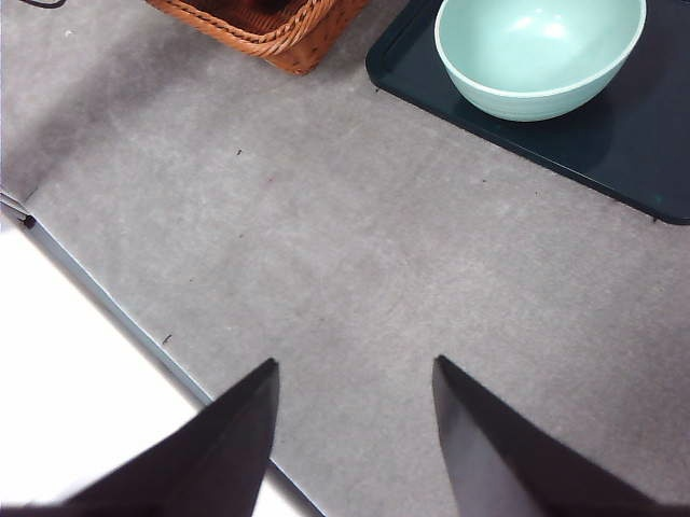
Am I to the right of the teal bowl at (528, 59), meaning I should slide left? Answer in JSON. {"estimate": false}
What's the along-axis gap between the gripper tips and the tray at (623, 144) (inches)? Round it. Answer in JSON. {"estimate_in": 8}
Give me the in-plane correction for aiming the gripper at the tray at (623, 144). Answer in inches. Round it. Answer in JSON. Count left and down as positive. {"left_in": -7, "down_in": -1}
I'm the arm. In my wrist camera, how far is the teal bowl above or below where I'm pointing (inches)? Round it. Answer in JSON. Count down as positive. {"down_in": -3}
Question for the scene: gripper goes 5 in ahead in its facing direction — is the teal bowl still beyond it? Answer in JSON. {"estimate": true}
